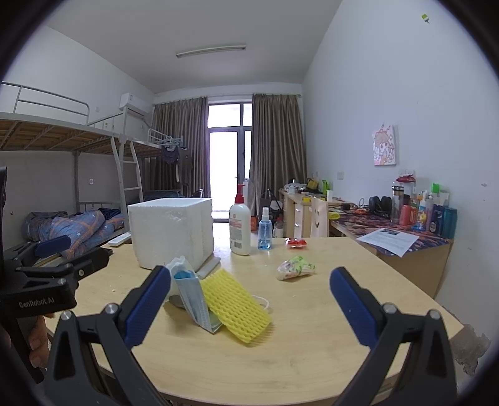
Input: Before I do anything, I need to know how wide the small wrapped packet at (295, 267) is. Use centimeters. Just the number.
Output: 4.4
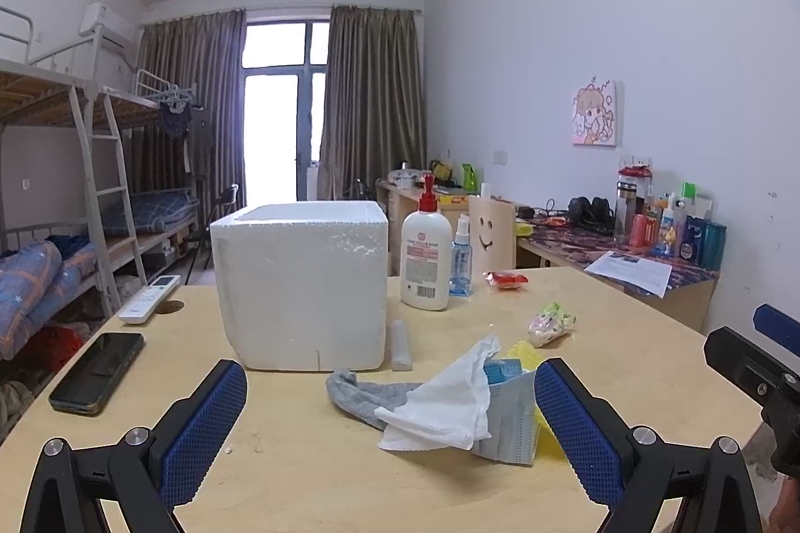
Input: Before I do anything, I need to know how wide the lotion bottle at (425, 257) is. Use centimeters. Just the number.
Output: 7.6
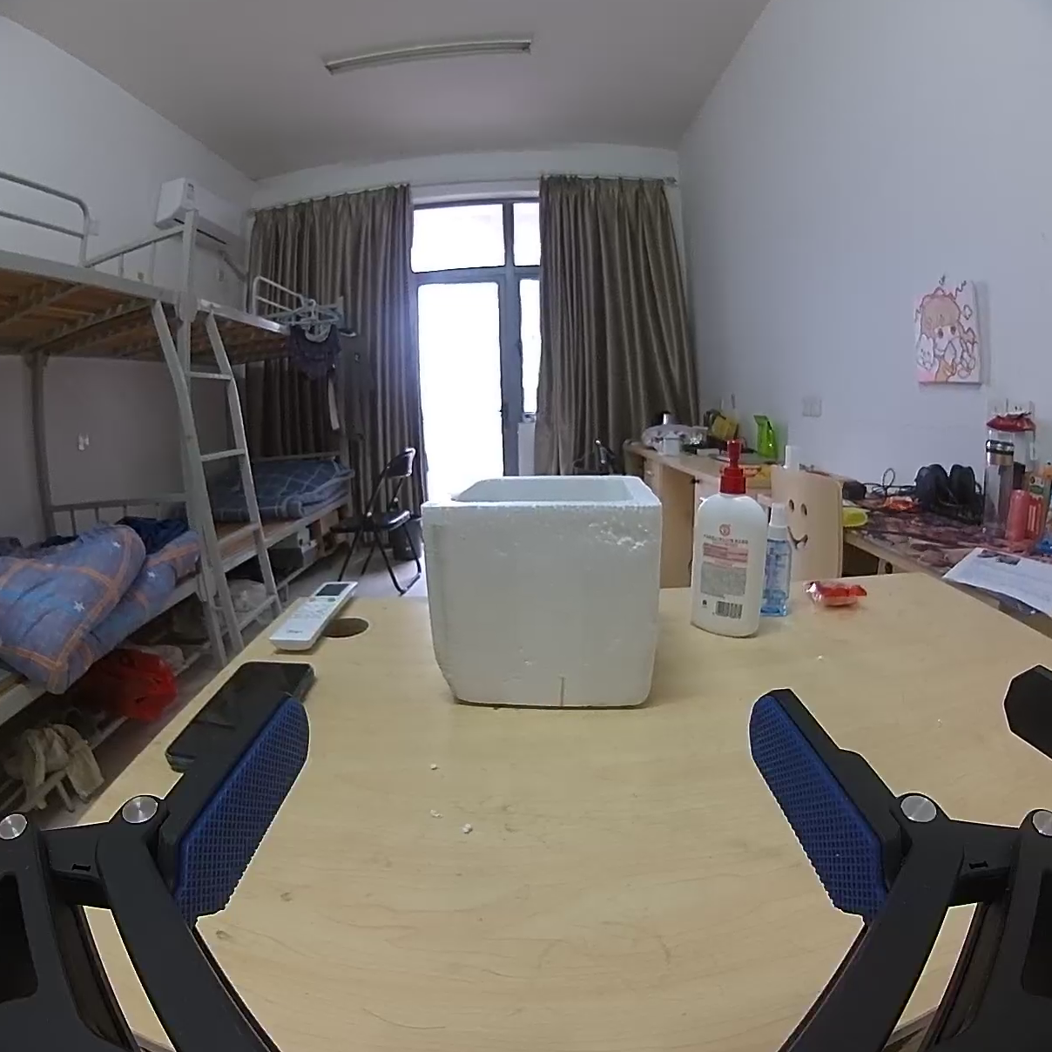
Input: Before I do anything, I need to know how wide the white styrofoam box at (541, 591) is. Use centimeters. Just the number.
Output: 16.9
